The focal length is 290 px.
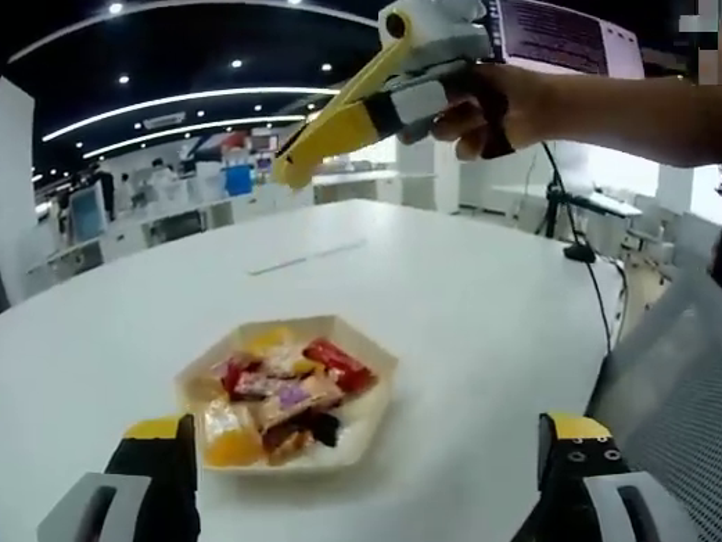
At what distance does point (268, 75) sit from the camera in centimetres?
413.4

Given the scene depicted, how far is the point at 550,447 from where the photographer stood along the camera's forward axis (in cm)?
7.1

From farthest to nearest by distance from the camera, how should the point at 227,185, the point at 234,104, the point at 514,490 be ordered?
the point at 234,104 → the point at 227,185 → the point at 514,490

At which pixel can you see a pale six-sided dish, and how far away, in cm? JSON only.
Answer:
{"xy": [370, 369], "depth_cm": 27.5}

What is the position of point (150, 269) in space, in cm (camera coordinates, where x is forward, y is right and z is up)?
(65.9, -58.2, 1.4)

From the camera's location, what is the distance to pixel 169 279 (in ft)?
1.89

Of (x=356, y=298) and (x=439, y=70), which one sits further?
(x=356, y=298)

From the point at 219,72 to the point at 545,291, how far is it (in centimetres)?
519.3

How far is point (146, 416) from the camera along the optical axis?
0.702 feet

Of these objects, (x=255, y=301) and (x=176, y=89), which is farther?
(x=176, y=89)

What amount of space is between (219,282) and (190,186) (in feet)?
6.87

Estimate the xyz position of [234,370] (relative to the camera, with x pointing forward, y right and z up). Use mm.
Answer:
(253, -123, -95)

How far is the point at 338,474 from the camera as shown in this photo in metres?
0.18

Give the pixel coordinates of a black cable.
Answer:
(602, 311)

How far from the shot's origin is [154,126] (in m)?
4.41

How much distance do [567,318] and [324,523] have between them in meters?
0.41

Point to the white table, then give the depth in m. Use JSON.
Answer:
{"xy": [467, 300], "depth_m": 0.428}

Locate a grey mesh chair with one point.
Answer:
[696,397]

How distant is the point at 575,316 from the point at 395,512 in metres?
0.38

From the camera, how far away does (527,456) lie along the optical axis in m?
0.17

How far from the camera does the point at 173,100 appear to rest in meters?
3.73
